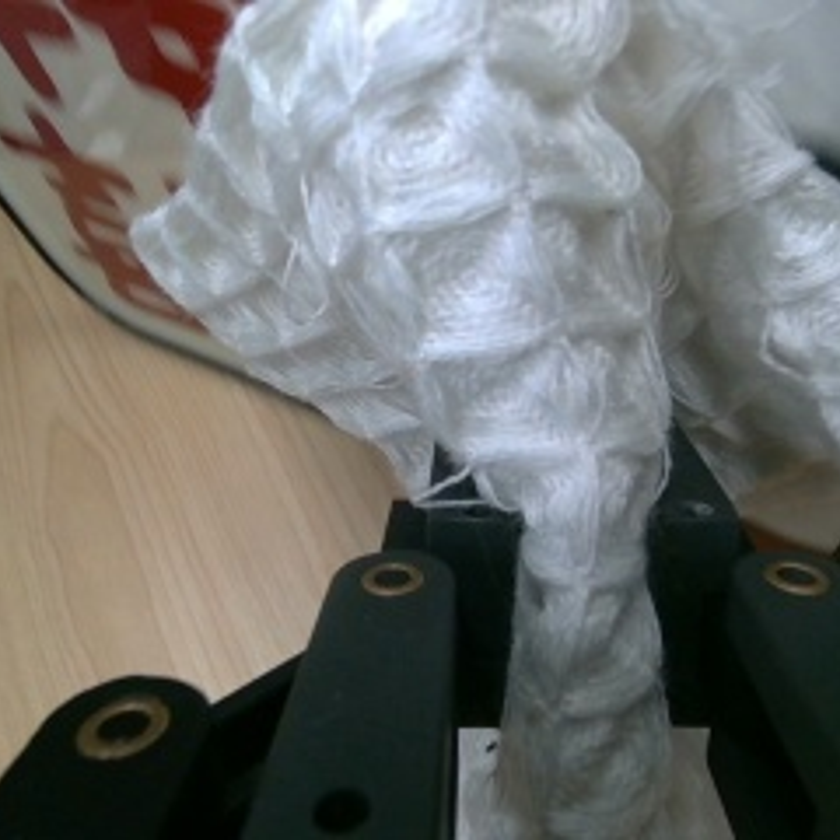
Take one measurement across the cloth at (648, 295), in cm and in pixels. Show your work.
Actual span ≈ 6.7 cm
Endpoints: (390, 456), (833, 180)
Span in the image = √((833 − 390)² + (456 − 180)²) = 522 px
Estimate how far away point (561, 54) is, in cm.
6.7
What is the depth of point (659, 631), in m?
0.08
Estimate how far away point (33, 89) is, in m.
0.14
